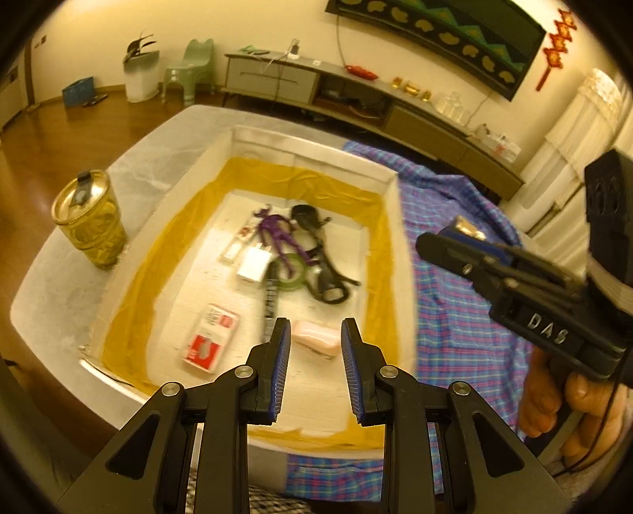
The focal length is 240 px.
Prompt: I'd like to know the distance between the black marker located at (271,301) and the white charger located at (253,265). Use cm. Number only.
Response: 4.8

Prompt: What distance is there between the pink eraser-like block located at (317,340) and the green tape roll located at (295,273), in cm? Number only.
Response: 9.1

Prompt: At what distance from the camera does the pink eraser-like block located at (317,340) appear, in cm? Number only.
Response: 23.0

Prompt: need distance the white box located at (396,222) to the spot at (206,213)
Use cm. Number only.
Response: 22.7

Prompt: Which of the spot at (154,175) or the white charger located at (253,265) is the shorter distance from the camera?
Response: white charger located at (253,265)

